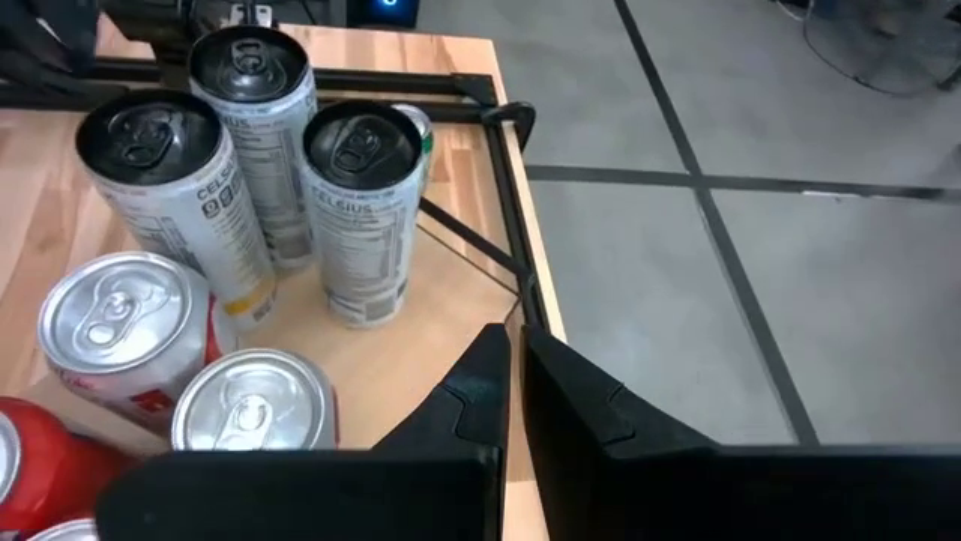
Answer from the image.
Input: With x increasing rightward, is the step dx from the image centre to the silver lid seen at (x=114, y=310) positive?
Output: no
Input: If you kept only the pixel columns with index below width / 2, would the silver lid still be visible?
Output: yes
